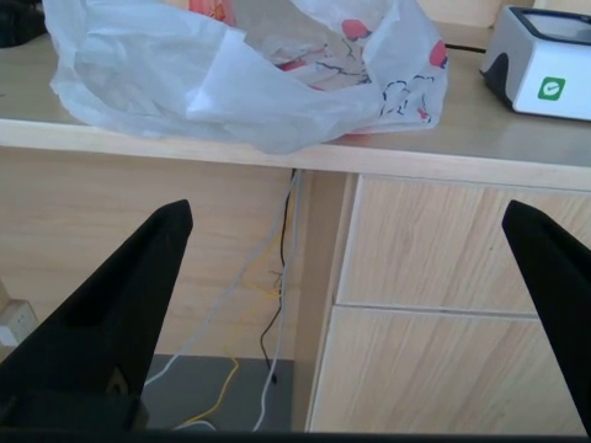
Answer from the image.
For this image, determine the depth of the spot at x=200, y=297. around 99.3 cm
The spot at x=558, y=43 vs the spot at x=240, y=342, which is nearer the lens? the spot at x=558, y=43
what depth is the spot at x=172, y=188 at around 80.5 cm
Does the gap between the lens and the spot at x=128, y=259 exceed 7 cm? yes
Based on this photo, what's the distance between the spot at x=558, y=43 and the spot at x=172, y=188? around 68.0 cm
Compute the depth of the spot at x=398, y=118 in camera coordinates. around 27.9 cm
